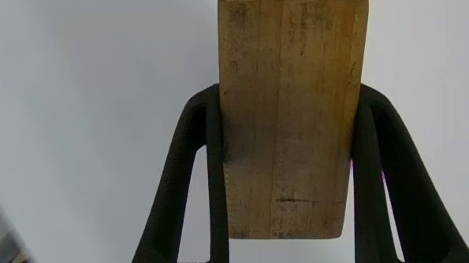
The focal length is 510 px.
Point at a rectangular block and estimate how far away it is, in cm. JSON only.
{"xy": [290, 21], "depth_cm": 11.7}
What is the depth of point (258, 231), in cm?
14.4
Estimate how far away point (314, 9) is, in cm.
11.6
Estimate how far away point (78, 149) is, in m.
0.282
